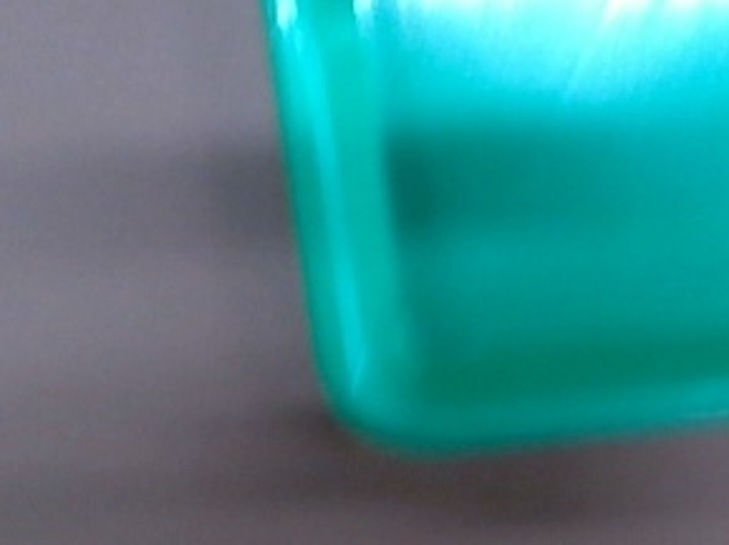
Operator: I need to know if pixel (268, 515) is closer than 13cm to the camera. Yes or no?
Robot: no
Operator: How far are pixel (94, 137) and pixel (657, 215) from each other?
Robot: Around 16.1cm, point to point.
Operator: What's the distance from my viewpoint to pixel (462, 208)?
Robot: It's 27.9cm away.
Operator: Let me know the depth of pixel (672, 165).
Robot: Somewhere near 26.6cm.
Operator: Pixel (657, 215) is how far from the camera?
Robot: Roughly 26.9cm.
